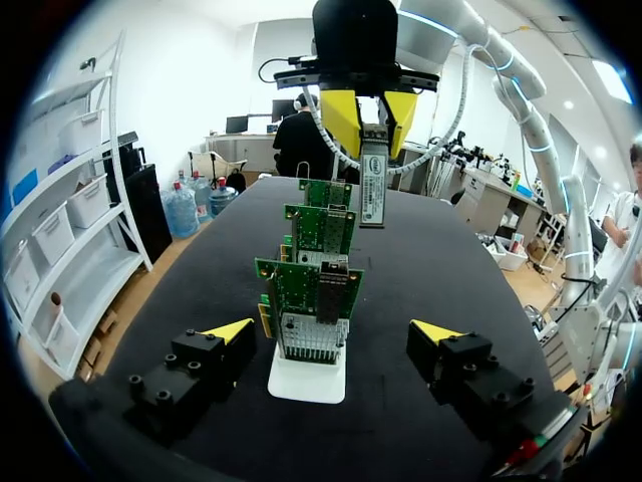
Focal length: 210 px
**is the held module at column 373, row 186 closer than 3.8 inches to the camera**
No

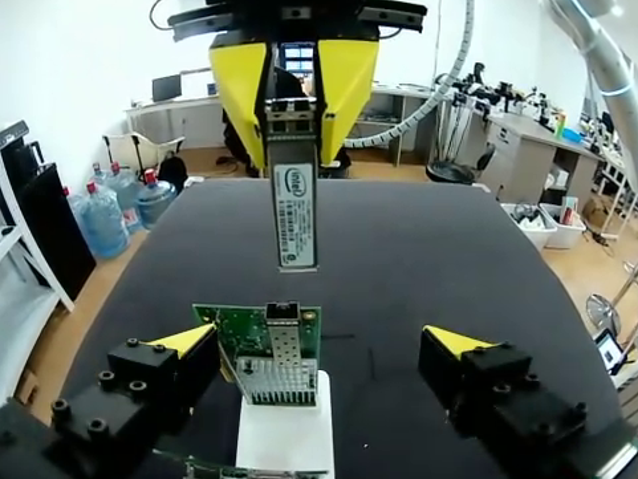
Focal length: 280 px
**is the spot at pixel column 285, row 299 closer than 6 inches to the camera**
No

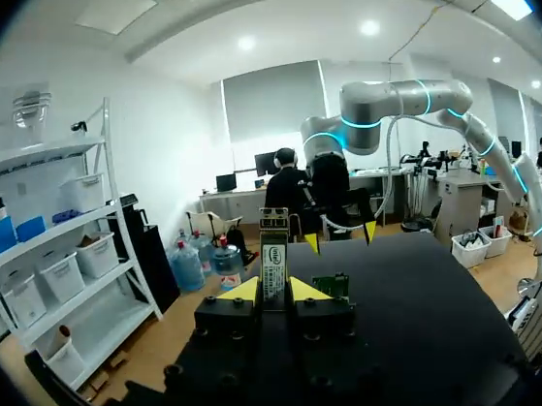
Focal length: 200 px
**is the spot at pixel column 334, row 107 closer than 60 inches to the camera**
No

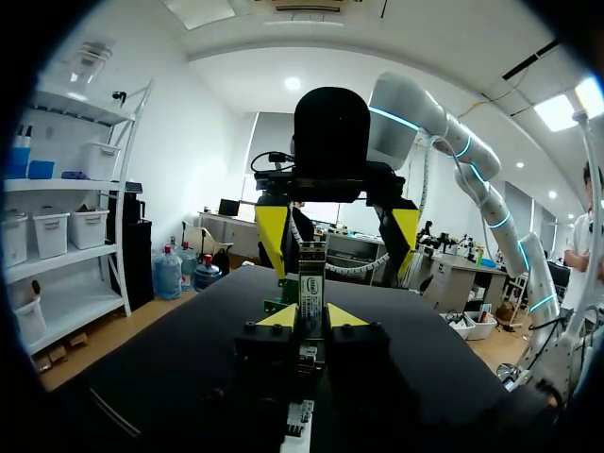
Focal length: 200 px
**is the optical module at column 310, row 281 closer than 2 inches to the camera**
No

